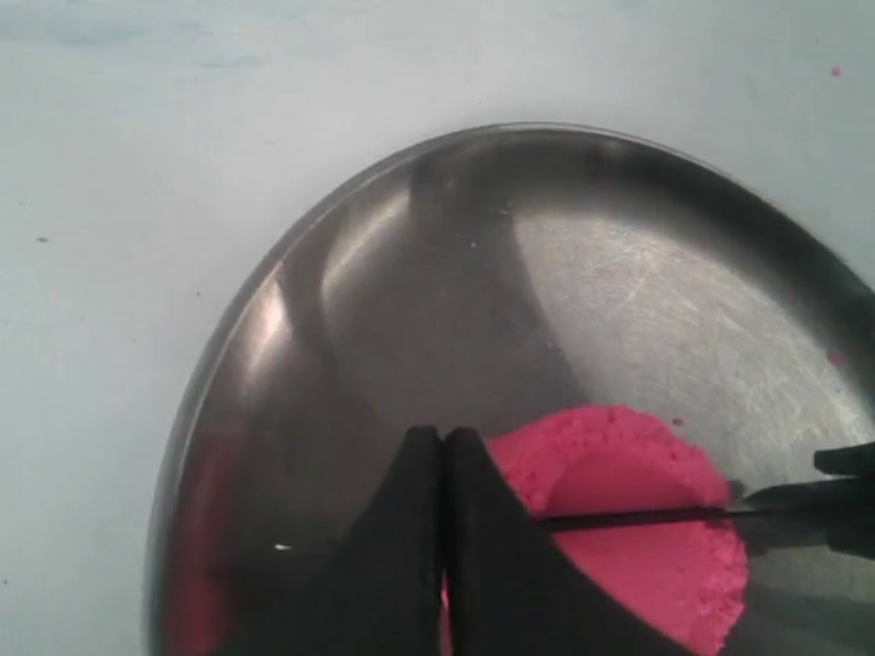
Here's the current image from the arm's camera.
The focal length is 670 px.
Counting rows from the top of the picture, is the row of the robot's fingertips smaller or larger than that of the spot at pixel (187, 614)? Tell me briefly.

The row number is smaller for the robot's fingertips.

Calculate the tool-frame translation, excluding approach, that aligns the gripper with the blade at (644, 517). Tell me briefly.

Move 44 millimetres to the right and 25 millimetres down.

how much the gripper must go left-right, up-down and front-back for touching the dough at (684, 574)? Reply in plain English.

Roughly 52 millimetres to the right, 35 millimetres down and 15 millimetres forward.

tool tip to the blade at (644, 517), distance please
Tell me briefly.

Close to 55 millimetres.

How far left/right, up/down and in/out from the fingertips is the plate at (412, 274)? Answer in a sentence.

It needs 8 millimetres to the left, 11 millimetres up and 81 millimetres forward.

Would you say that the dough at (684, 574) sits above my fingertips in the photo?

No.

